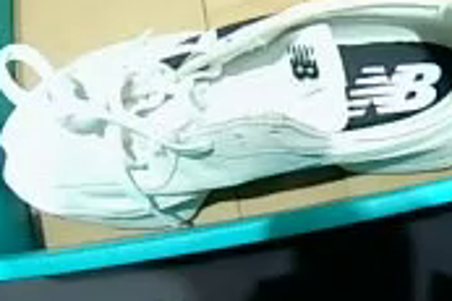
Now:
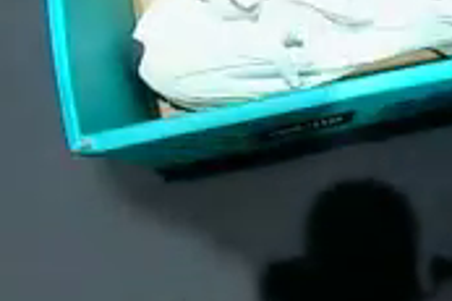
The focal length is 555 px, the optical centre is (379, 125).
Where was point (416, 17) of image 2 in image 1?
[260, 146]
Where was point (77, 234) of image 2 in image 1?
out of view
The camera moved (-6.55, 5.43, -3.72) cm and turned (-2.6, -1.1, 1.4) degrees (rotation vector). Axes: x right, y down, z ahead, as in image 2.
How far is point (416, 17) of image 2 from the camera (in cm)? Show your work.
In image 1: (260, 146)
Lens distortion: small
Without the rotation = (260, 146) rotated by (2.6, 1.1, -1.4) degrees = (271, 124)
Disparity in x = 271 - 416 = -145 px
Pixels from centre = 271 - 379 = -108 px
Depth = (focal length * move right - pixels from centre * move ahead) / disparity = (555 * (-6.55) - (-108) * (-3.72)) / (-145) = (-3635.25 - 401.76) / (-145) = -4037.01 / (-145) = 27.8 cm
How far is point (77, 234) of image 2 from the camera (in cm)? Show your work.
In image 1: out of view, so can't triangulate
Estimated depth: about 34.2 cm
